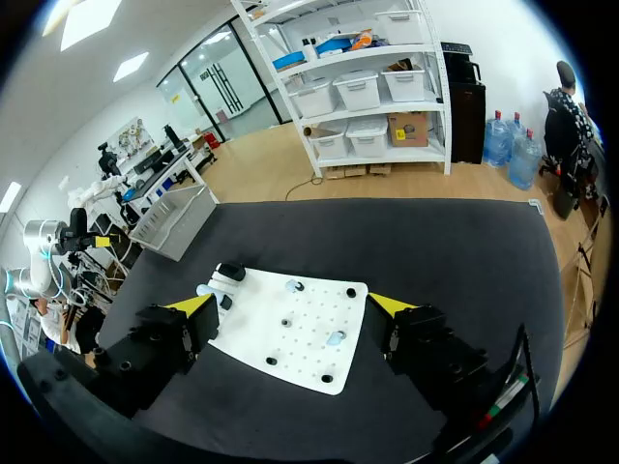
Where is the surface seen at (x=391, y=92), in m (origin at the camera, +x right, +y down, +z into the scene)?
(0.625, -0.893, 1.047)

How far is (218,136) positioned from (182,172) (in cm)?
130.2

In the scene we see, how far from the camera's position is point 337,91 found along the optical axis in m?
1.289

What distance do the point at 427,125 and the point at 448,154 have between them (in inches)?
10.60

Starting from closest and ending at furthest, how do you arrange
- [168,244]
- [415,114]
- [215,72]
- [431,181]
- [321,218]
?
[321,218] < [168,244] < [415,114] < [431,181] < [215,72]

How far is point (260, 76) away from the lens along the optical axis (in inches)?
112.56

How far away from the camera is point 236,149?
3511mm

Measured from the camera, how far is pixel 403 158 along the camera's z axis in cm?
137.0

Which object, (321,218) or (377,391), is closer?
(377,391)

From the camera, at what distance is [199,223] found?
549mm

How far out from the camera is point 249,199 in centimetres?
209.1

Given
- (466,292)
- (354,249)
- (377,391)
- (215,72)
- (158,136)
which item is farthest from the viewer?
(158,136)

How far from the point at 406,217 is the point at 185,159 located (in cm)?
204.1

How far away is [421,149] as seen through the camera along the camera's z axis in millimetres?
1346

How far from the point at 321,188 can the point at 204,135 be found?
3700mm

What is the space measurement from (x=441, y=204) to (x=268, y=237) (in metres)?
0.345

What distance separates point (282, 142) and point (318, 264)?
2.816 m

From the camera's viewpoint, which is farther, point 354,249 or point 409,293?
point 354,249

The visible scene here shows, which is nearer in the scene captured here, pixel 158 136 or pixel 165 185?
pixel 165 185

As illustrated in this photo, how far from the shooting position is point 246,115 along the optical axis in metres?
3.644

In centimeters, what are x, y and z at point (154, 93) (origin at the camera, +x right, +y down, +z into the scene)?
(-362.2, -335.7, 338.1)

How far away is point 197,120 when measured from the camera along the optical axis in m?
4.014

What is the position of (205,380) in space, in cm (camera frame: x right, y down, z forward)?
(-15.2, 25.5, 23.9)
